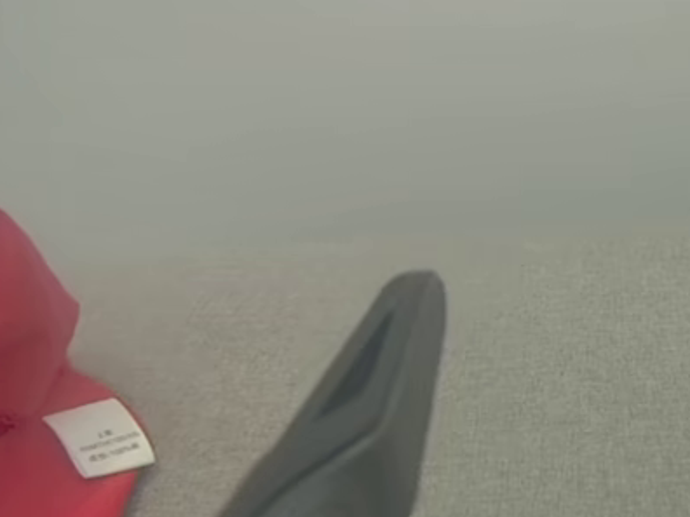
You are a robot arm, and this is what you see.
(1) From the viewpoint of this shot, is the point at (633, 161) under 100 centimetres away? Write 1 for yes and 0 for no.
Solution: 1
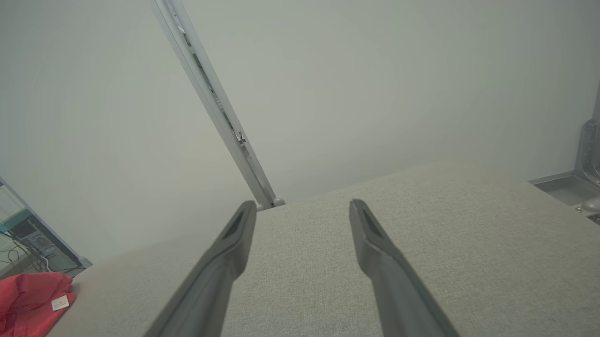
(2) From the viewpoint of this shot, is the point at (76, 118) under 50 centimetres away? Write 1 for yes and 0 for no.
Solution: 0
